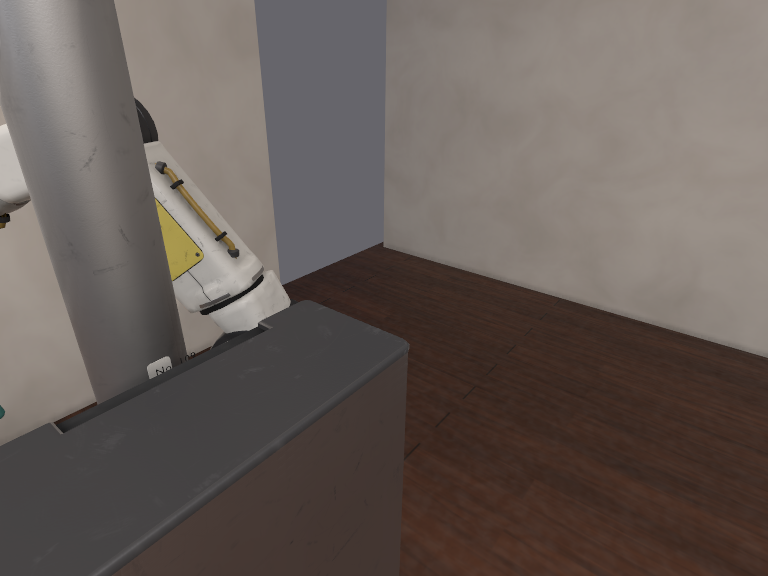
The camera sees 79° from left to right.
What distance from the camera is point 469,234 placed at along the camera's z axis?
3.40m

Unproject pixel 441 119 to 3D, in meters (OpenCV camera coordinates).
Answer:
(0.399, -1.170, 3.231)

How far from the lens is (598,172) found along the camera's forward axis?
272.5cm

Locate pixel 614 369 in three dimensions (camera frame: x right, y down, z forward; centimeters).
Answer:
(119.0, 42.1, 240.3)

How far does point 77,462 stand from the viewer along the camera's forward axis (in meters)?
0.18

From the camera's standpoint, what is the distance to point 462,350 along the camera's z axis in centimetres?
254.5

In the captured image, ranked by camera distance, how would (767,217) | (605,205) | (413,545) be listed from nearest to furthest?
1. (413,545)
2. (767,217)
3. (605,205)

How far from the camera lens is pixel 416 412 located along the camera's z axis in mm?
2088

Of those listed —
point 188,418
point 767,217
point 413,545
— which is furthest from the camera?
point 767,217

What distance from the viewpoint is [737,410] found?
2.13 meters

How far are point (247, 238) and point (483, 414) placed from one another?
1527mm

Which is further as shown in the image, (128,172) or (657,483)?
(657,483)

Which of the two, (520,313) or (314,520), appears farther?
(520,313)

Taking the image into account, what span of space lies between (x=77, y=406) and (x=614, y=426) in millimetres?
2362

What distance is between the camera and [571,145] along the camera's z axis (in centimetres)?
276.6

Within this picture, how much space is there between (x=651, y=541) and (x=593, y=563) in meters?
0.24

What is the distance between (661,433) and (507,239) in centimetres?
160.2

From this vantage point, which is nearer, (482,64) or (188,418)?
(188,418)

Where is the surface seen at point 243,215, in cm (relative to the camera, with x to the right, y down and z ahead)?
(-74.9, -38.6, 248.0)

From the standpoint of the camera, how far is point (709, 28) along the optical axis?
221.2cm

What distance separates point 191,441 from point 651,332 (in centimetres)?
304.8

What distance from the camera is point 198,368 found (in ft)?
0.78

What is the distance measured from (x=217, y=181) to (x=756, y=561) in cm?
257.9
